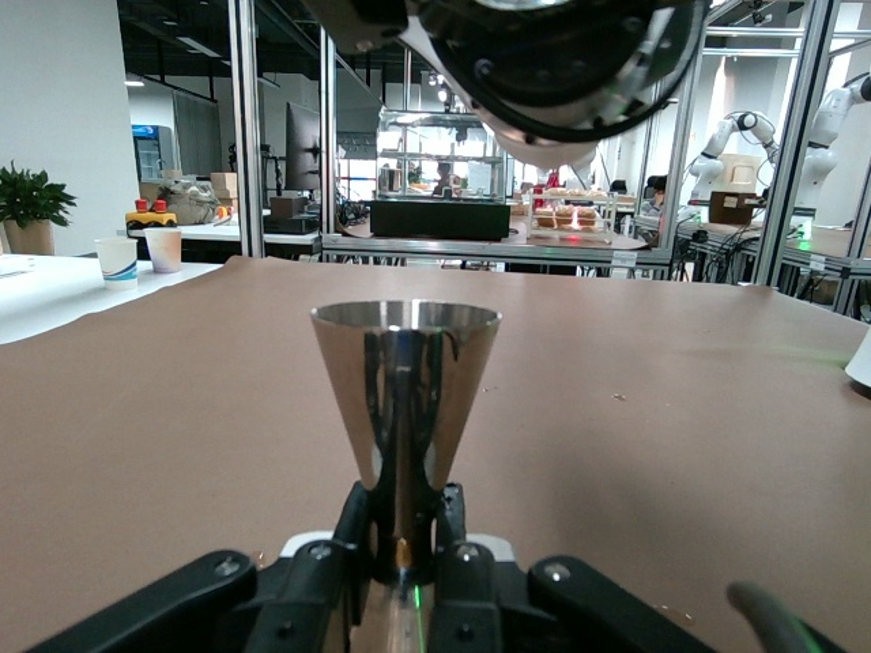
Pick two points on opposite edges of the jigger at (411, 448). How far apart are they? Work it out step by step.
True size ≈ 7.0 cm
Edge pixels: (405, 302), (418, 582)
Size in pixels = √((418 − 405)² + (582 − 302)²) = 280 px
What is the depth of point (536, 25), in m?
0.220
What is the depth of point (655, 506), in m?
0.344
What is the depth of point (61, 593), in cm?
25.2
